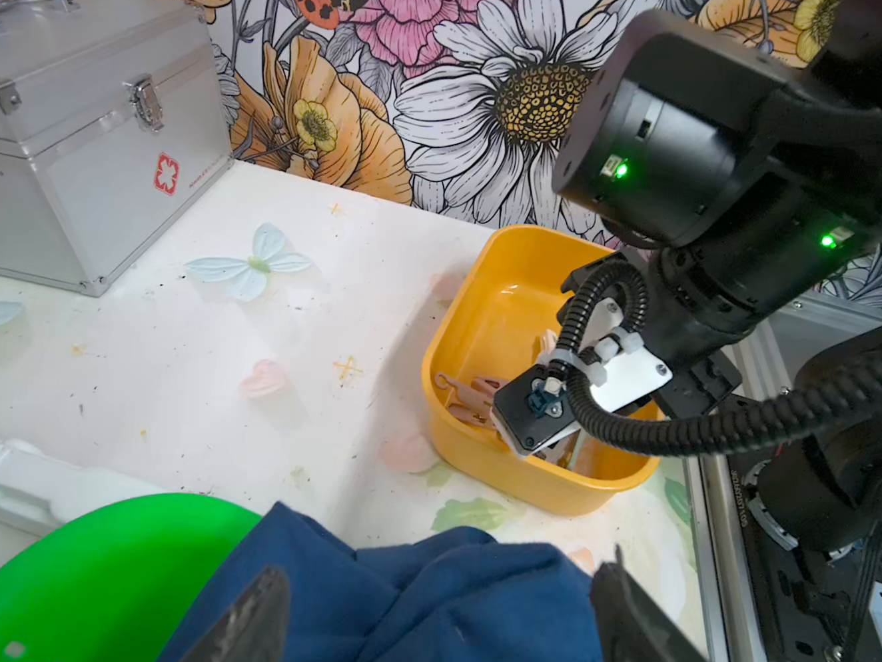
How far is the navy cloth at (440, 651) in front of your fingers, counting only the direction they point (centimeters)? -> 1.7 cm
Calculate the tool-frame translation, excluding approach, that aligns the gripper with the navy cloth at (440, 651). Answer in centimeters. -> left: 0.2 cm; down: 4.8 cm
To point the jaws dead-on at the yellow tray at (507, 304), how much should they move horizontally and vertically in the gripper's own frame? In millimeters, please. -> right: 61 mm; down: 87 mm
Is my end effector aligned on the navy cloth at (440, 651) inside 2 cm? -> no
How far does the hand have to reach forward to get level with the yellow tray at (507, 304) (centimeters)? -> 35.9 cm
